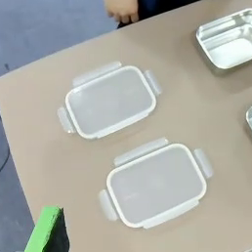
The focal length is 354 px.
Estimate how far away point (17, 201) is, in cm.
157.1
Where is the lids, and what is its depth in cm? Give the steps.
Location: (108, 99)
Edges: (68, 117), (150, 82)
Size in the image = sqrt((150 - 68)^2 + (117 - 82)^2) = 89 px
Physical size: about 19.9 cm
Distance = focal length * physical size / size in the image = 354 * 19.9 / 89 = 79.2 cm
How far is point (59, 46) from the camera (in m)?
1.894
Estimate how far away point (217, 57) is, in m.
0.842
